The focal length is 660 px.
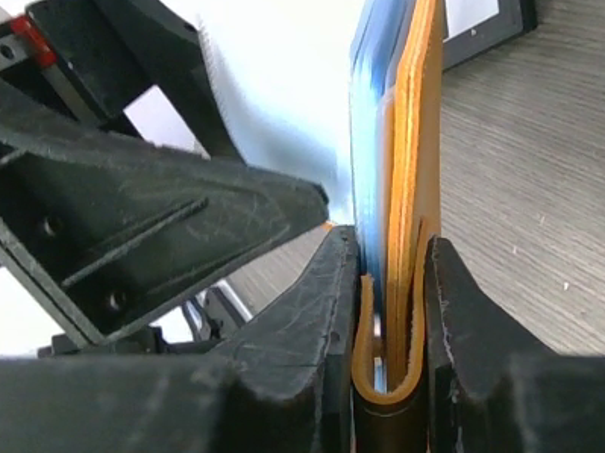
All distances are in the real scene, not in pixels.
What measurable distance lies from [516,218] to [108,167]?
19.4cm

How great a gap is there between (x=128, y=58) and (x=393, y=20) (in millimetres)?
186

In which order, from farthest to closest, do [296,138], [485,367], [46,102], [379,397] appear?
[46,102]
[296,138]
[379,397]
[485,367]

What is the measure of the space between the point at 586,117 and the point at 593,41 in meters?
0.034

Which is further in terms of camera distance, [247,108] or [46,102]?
[46,102]

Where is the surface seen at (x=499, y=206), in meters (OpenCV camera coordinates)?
(0.099, -0.010, 0.319)

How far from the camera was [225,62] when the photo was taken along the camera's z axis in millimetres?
195

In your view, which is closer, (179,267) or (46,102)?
(179,267)

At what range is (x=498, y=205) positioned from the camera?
31.9 cm

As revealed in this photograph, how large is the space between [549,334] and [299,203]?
159 mm

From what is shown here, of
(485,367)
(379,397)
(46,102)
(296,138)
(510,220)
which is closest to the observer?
(485,367)

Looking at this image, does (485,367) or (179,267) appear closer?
(485,367)

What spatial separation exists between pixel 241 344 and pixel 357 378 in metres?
0.023

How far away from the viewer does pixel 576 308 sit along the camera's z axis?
27.6 cm

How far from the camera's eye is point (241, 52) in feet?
0.619

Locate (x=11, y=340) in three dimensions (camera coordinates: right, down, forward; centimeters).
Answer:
(-32.2, 12.5, 80.9)

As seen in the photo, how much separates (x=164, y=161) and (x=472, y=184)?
18.9 cm

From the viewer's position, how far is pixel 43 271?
201mm

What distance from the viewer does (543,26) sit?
11.49 inches

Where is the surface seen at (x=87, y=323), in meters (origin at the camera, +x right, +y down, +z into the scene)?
(-0.062, 0.028, 0.208)

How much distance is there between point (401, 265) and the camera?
12.1 cm

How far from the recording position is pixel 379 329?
0.411ft

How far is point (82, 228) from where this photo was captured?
8.31 inches
